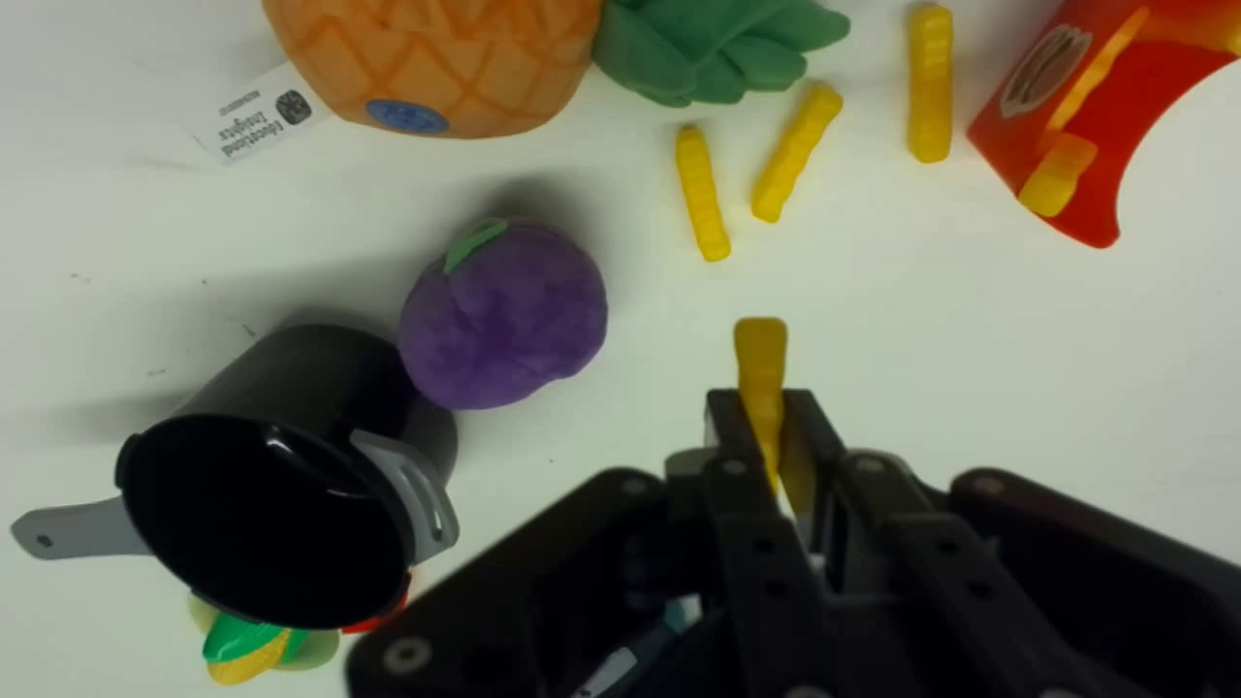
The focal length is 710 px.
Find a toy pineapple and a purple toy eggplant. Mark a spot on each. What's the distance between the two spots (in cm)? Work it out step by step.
Toy pineapple: pixel (437, 57), depth ≈ 19.2 cm
Purple toy eggplant: pixel (504, 314), depth ≈ 25.5 cm
Difference in the image plane ≈ 6.7 cm
Depth difference = 25.5 - 19.2 = 6.3 cm
Total distance = √(difference in the image plane² + depth difference²) = √(6.7² + 6.3²) = 9.2 cm
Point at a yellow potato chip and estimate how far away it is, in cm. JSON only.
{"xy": [760, 343], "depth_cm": 17.3}
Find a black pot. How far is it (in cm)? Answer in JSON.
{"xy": [397, 396], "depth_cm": 30.0}
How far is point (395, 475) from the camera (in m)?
0.266
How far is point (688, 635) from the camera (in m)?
0.092
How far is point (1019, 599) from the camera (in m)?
0.087
